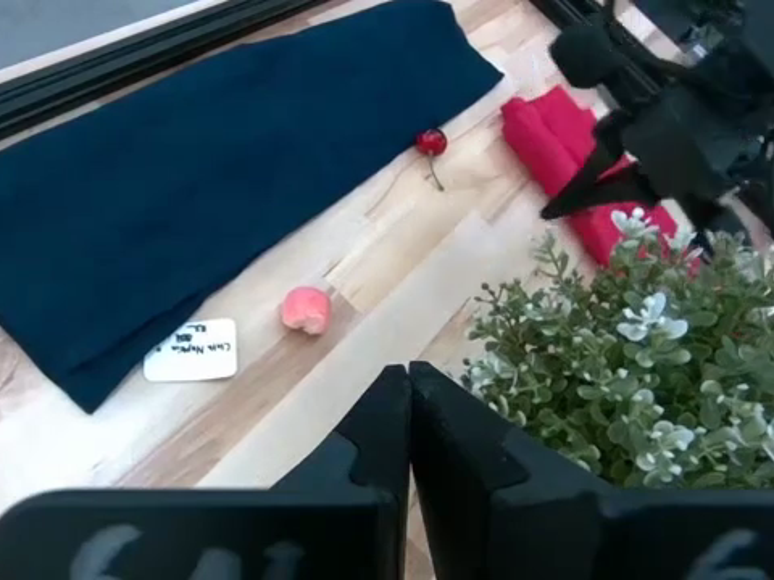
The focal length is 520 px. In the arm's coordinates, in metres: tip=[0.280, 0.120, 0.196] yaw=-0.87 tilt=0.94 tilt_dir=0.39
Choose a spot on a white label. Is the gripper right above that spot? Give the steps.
White label: pixel (195, 355)
Going straight down, the gripper lands at: (227, 510)
Error right in the picture ≈ -0.029 m
Error up in the picture ≈ 0.079 m
Picture right, in the arm's axes = (cos(yaw), sin(yaw)) = (cos(-0.87), sin(-0.87)) = (0.645, -0.764)
Picture up, in the arm's axes = (-sin(yaw), cos(yaw)) = (0.764, 0.645)
Move = error right × picture right + error up × picture up = -0.029 × (0.645, -0.764) + 0.079 × (0.764, 0.645) = (0.042, 0.073) m
Target = tip + move = (0.280, 0.120) + (0.042, 0.073) = (0.322, 0.193) m
Length of the move = √(0.042² + 0.073²) = 0.084 m
Lined up (within 0.02 m)? 0.084 ≥ 0.02, so no
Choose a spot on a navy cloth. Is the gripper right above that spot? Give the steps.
Navy cloth: pixel (91, 231)
Going straight down, the gripper lands at: (227, 510)
Error right in the picture ≈ -0.098 m
Error up in the picture ≈ 0.141 m
Picture right, in the arm's axes = (cos(yaw), sin(yaw)) = (cos(-0.87), sin(-0.87)) = (0.645, -0.764)
Picture up, in the arm's axes = (-sin(yaw), cos(yaw)) = (0.764, 0.645)
Move = error right × picture right + error up × picture up = -0.098 × (0.645, -0.764) + 0.141 × (0.764, 0.645) = (0.045, 0.166) m
Target = tip + move = (0.280, 0.120) + (0.045, 0.166) = (0.325, 0.286) m
Length of the move = √(0.045² + 0.166²) = 0.172 m
Lined up (within 0.02 m)? 0.172 ≥ 0.02, so no
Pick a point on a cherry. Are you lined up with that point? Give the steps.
Cherry: pixel (432, 142)
Going straight down, the gripper lands at: (227, 510)
Error right in the picture ≈ 0.126 m
Error up in the picture ≈ 0.284 m
Picture right, in the arm's axes = (cos(yaw), sin(yaw)) = (cos(-0.87), sin(-0.87)) = (0.645, -0.764)
Picture up, in the arm's axes = (-sin(yaw), cos(yaw)) = (0.764, 0.645)
Move = error right × picture right + error up × picture up = 0.126 × (0.645, -0.764) + 0.284 × (0.764, 0.645) = (0.298, 0.087) m
Target = tip + move = (0.280, 0.120) + (0.298, 0.087) = (0.578, 0.207) m
Length of the move = √(0.298² + 0.087²) = 0.310 m
Lined up (within 0.02 m)? 0.310 ≥ 0.02, so no
